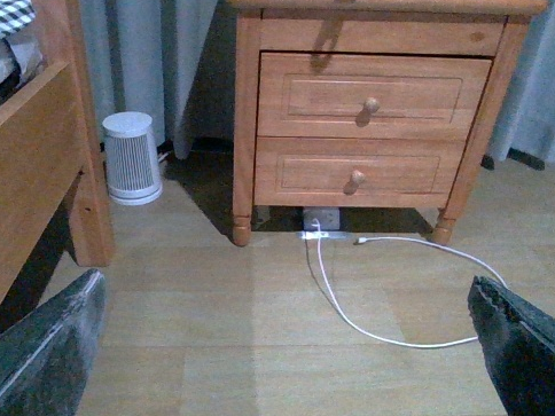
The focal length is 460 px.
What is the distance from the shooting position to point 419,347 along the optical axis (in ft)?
2.545

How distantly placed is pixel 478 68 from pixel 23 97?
2.245 feet

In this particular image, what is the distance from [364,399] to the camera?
2.253 ft

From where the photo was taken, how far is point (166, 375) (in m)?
0.695

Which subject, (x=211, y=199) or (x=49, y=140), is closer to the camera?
(x=49, y=140)

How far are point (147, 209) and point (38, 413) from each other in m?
1.022

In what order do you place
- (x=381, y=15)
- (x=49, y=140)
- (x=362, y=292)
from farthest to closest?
(x=362, y=292)
(x=381, y=15)
(x=49, y=140)

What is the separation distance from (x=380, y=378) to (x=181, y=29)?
770 millimetres

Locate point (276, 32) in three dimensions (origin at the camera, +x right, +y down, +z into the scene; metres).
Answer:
(-0.001, -0.275, 0.709)

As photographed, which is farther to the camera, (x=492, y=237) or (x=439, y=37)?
(x=492, y=237)

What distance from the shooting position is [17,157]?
0.480 m

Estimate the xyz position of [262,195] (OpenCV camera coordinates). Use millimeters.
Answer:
(-31, -24, 875)

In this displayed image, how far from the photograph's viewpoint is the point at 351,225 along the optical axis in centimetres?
102.4

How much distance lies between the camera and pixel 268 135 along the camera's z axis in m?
0.806

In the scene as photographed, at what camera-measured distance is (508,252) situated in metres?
0.993

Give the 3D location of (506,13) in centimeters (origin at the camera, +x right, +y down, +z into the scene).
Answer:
(35.2, -30.1, 71.6)

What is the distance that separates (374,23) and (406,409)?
1.900ft

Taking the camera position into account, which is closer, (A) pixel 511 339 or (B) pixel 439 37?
(A) pixel 511 339

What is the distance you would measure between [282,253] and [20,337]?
2.901 feet

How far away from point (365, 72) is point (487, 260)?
19.06 inches

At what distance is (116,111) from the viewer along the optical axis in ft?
3.358

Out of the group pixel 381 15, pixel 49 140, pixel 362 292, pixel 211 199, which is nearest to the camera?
pixel 49 140

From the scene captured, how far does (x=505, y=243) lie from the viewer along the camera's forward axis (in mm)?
1020
